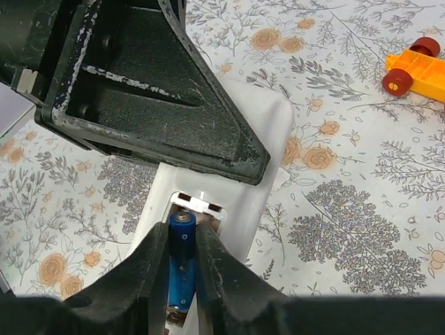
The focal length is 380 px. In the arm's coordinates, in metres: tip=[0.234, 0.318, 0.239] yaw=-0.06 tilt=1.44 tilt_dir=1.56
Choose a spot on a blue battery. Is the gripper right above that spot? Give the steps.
Blue battery: pixel (181, 264)
Where the gripper would land: (181, 230)
Offset right in the picture ~ -0.001 m
Offset up in the picture ~ -0.012 m
Picture right, in the arm's axes = (cos(yaw), sin(yaw)) = (cos(-0.06), sin(-0.06)) = (0.998, -0.060)
Picture up, in the arm's axes = (-sin(yaw), cos(yaw)) = (0.060, 0.998)
Move = offset right * picture right + offset up * picture up = -0.001 * (0.998, -0.060) + (-0.012) * (0.060, 0.998) = (-0.002, -0.012) m
New position = tip + move = (0.234, 0.318) + (-0.002, -0.012) = (0.232, 0.306) m
Distance to move = sqrt((-0.002)**2 + (-0.012)**2) = 0.012 m
Lined up (within 0.02 m)? 0.012 < 0.02, so yes
